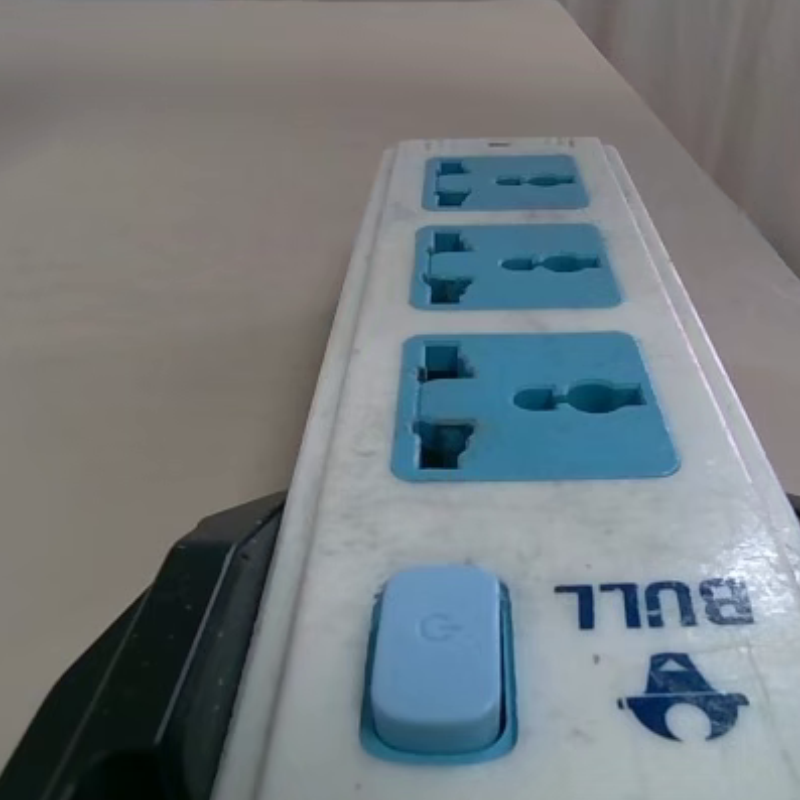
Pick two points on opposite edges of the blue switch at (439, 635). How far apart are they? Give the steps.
True span ~ 1.8 cm
Opposite edges: (439, 565), (439, 762)
Span in the image = 762 - 565 = 197 px
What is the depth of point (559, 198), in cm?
16.2
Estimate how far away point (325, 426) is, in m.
0.10
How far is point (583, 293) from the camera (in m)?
0.13
